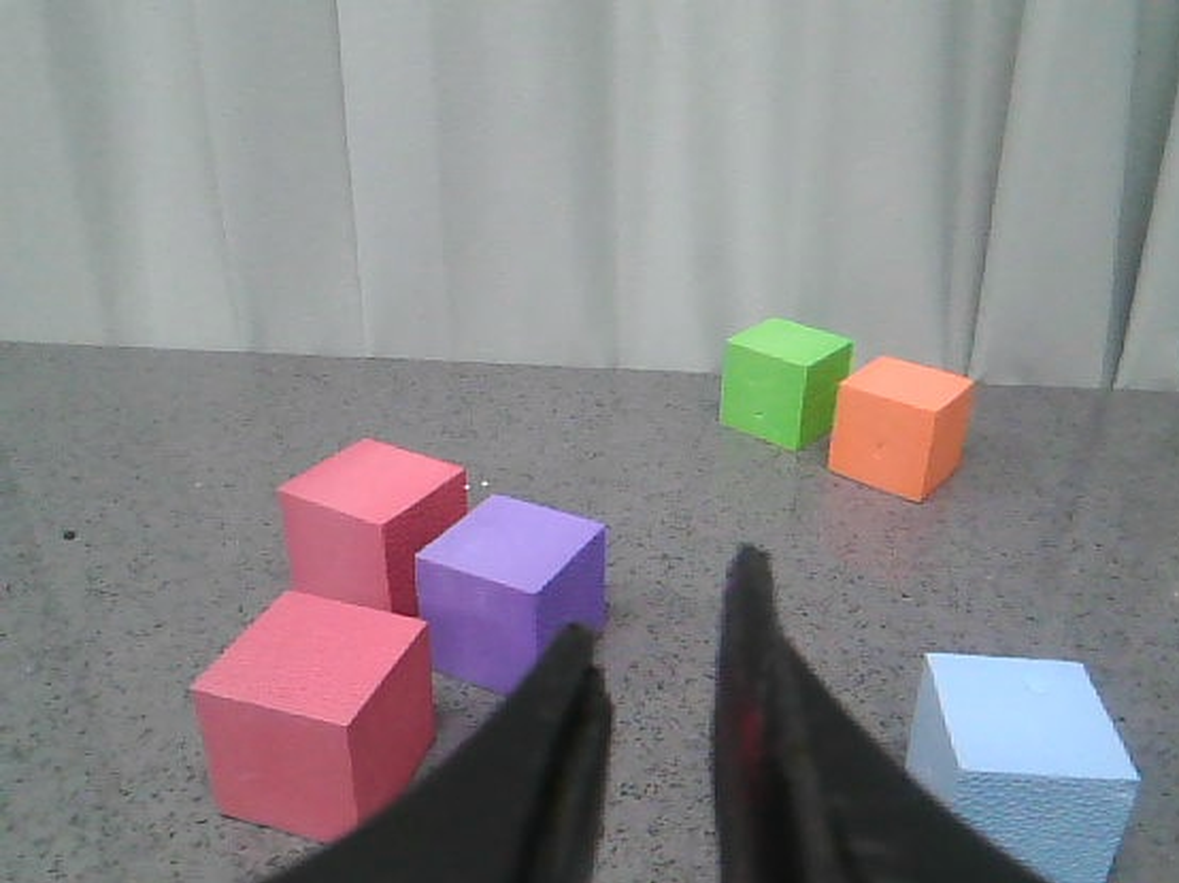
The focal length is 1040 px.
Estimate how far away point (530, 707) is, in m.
0.09
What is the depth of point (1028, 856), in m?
0.36
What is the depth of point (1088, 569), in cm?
56.3
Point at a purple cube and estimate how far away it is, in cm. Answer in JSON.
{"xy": [513, 575], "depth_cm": 43.2}
